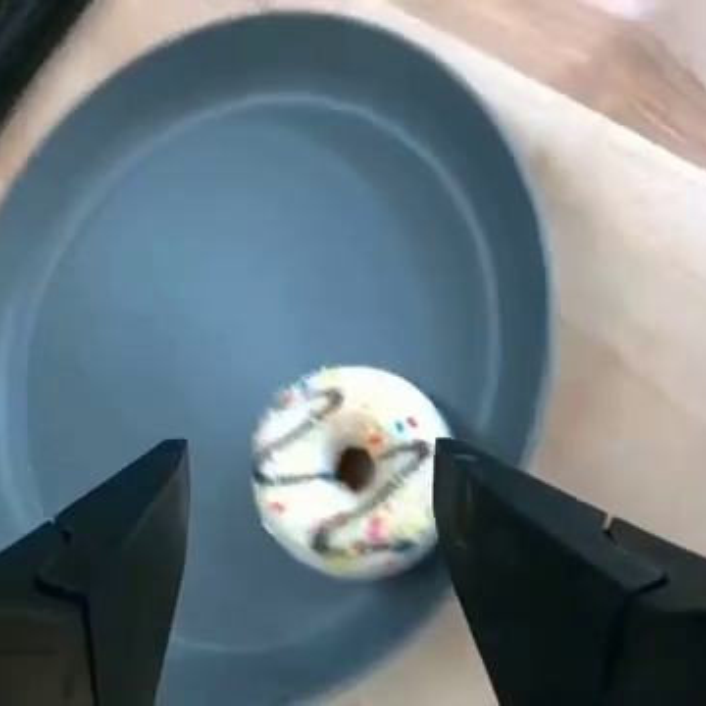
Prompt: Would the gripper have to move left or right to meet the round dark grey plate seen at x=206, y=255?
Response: left

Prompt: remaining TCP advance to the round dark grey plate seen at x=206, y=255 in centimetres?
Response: 10.0

